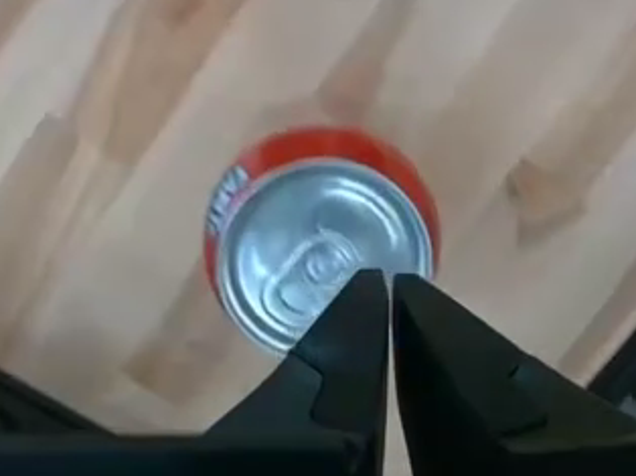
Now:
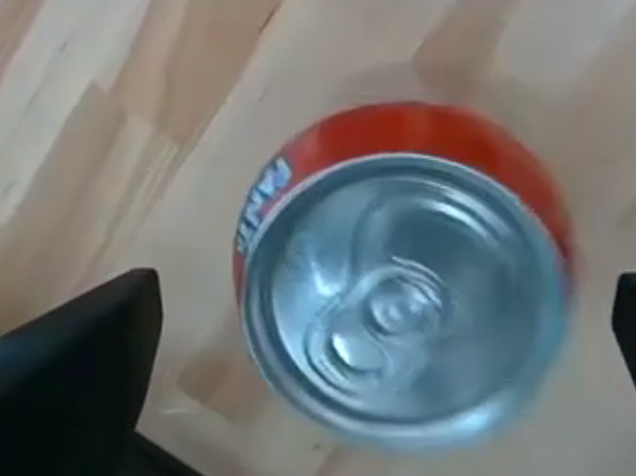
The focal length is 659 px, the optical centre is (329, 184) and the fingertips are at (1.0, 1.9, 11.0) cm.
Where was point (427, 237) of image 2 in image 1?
[342, 217]
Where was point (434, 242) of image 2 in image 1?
[346, 220]
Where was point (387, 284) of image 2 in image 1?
[316, 248]
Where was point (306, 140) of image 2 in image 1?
[251, 152]
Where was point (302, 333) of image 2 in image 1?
[259, 286]
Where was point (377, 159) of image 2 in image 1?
[305, 163]
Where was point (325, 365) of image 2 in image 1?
[274, 308]
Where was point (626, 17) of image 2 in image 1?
[479, 55]
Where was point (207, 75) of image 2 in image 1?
[149, 107]
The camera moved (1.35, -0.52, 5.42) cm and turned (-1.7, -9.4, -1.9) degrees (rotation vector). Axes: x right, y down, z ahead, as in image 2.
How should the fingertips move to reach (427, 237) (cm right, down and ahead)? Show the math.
Same point in image 1: (342, 217)
Lens distortion: small
With the camera's turn undone = (342, 217) rotated by (1.7, 9.4, 1.9) degrees = (451, 200)
Shift in y = 200 − 237 = -37 px
Pixels from centre = 200 − 184 = 16 px
Depth = (focal length × move down − pixels from centre × move ahead) / shift = (659 × (-0.52) − 16 × 5.42) / (-37) = (-342.68 − 86.72) / (-37) = -429.4 / (-37) = 11.6 cm
Right of the camera = (x − centre x) × depth / focal length = (427 − 329) × 11.6 / 659 = 1.7 cm
Down from the camera = (y − centre y) × depth / focal length = (237 − 184) × 11.6 / 659 = 0.9 cm
From the fingertips = (right, down, depth) − fingertips = (1.7, 0.9, 11.6) − (1.0, 1.9, 11.0) = (0.7, -1.0, 0.6) cm
Is that point where the fingertips would close? maybe
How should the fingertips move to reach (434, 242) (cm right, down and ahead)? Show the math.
Same point in image 1: (346, 220)
Lens distortion: small
With the camera's turn undone = (346, 220) rotated by (1.7, 9.4, 1.9) degrees = (455, 203)
Shift in y = 203 − 242 = -39 px
Pixels from centre = 203 − 184 = 19 px
Depth = (focal length × move down − pixels from centre × move ahead) / shift = (659 × (-0.52) − 19 × 5.42) / (-39) = (-342.68 − 102.98) / (-39) = -445.66 / (-39) = 11.4 cm
Right of the camera = (x − centre x) × depth / focal length = (434 − 329) × 11.4 / 659 = 1.8 cm
Down from the camera = (y − centre y) × depth / focal length = (242 − 184) × 11.4 / 659 = 1.0 cm
From the fingertips = (right, down, depth) − fingertips = (1.8, 1.0, 11.4) − (1.0, 1.9, 11.0) = (0.8, -0.9, 0.4) cm
Is that point where the fingertips would close? maybe
